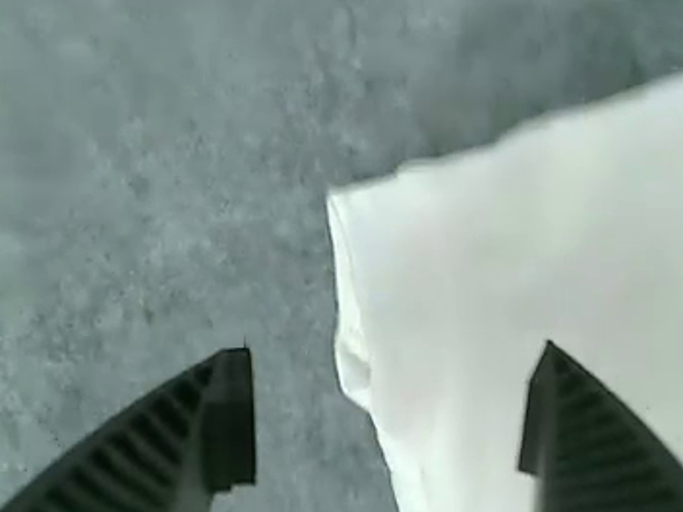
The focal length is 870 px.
Query: Could you estimate how far the point at (163, 55) is from the camera? Roughly is fine. Don't use digits.
Result: Two hundred fifty-five millimetres
Query: How far into the scene is the point at (295, 109), counting from the camera? Roughly is fine. Don't use digits.
Result: Two hundred forty-five millimetres
Query: The point at (620, 41) — depth? Roughly is fine. Don't use digits.
Result: Two hundred thirty-six millimetres
Query: So how far away from us is the point at (399, 335) in this picture? Roughly is fine. Don't use digits.
Result: Two hundred twenty-one millimetres
Query: distance the point at (240, 296) and the point at (163, 55)
Roughly is fine. Don't use digits.
Result: Seventy-seven millimetres
Query: distance camera the point at (31, 186)
Roughly is fine. Don't use digits.
Result: Two hundred fifty millimetres
Query: From this vantage point, how far off is the point at (341, 271)? Roughly is fine. Don't use digits.
Result: Two hundred twenty-nine millimetres
